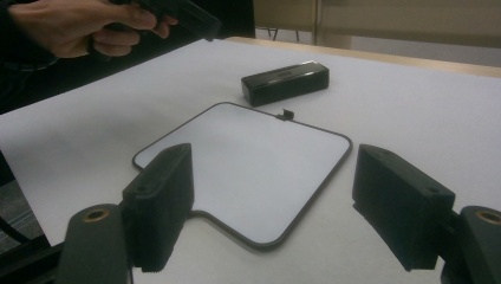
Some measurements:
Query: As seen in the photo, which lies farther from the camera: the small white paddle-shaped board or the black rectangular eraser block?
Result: The black rectangular eraser block.
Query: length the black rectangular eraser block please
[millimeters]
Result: Around 129mm.
